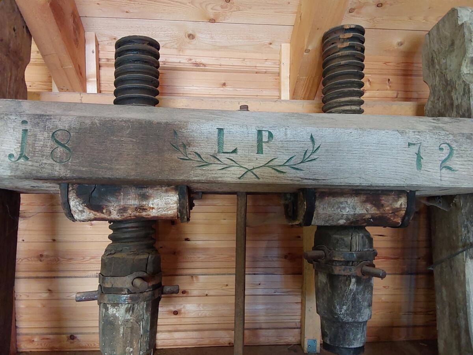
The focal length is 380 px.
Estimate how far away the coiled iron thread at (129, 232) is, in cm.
121.9
